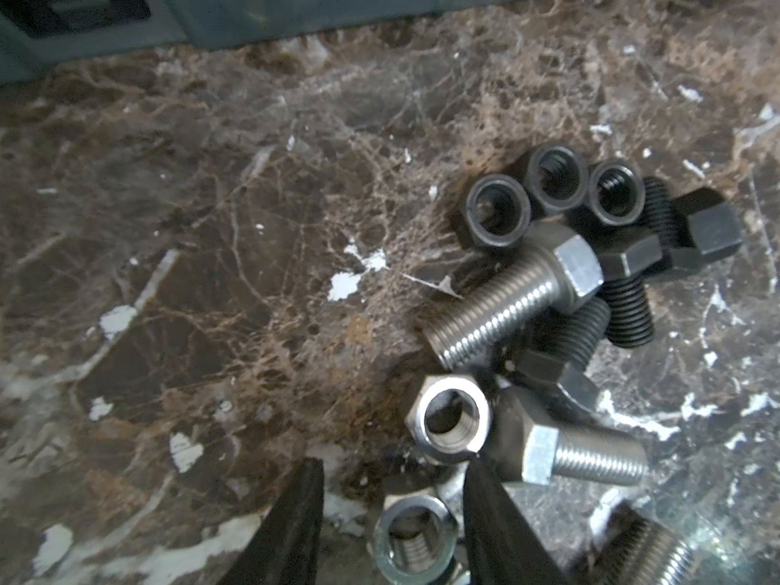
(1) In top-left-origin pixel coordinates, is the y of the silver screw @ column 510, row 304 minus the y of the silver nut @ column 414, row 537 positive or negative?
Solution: Negative.
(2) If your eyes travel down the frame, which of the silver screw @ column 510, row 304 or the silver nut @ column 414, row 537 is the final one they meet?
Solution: The silver nut.
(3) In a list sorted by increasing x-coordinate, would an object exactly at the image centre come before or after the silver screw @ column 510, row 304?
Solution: Before.
